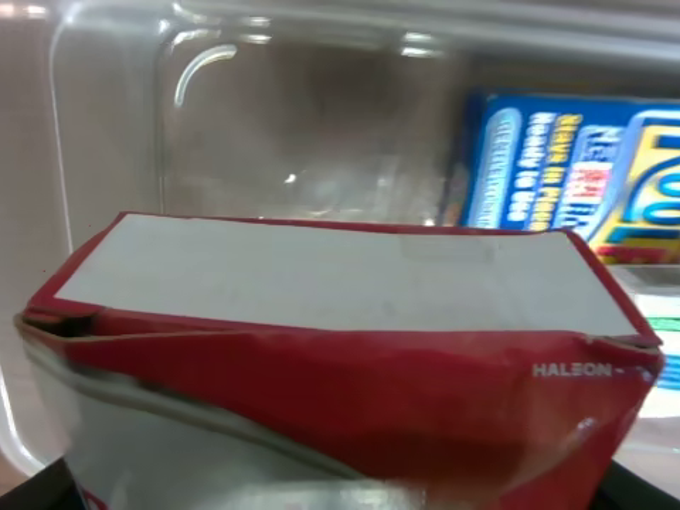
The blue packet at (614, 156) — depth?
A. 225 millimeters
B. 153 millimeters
B
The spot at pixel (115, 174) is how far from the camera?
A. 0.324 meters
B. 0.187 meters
B
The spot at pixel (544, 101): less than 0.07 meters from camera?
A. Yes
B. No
B
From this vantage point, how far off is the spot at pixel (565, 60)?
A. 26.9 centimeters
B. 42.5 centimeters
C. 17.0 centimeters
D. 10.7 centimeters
C
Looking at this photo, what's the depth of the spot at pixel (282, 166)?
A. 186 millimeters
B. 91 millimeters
A
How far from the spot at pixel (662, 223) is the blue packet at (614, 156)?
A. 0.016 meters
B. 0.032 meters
B
